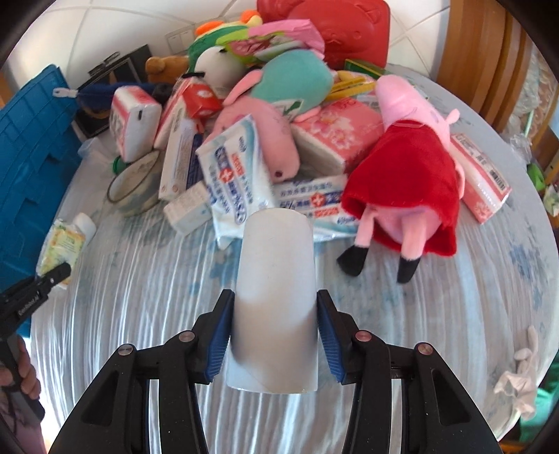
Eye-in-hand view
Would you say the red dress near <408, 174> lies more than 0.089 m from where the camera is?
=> Yes
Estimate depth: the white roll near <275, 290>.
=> 10.5 cm
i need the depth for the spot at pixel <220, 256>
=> 20.9 cm
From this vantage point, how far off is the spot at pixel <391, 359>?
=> 6.7 cm
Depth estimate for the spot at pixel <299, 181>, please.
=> 20.5 cm
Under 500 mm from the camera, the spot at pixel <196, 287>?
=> Yes
